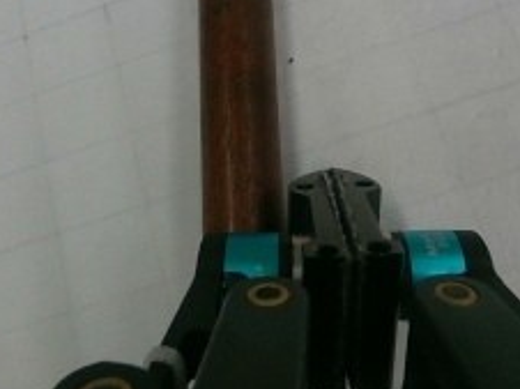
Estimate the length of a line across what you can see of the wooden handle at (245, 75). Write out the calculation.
Physical size ≈ 1.7 cm
Endpoints: (201, 76), (274, 75)
Size in pixels = sqrt((274 - 201)^2 + (76 - 75)^2) = 73 px
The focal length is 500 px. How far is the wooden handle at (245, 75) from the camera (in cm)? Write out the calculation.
Depth = focal length * physical size / size in pixels = 500 * 1.7 / 73 = 11.6 cm
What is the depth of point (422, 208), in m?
0.111
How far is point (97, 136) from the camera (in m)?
0.129
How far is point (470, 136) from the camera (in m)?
0.113
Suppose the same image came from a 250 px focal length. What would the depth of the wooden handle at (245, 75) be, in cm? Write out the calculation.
Depth = focal length * physical size / size in pixels = 250 * 1.7 / 73 = 5.8 cm
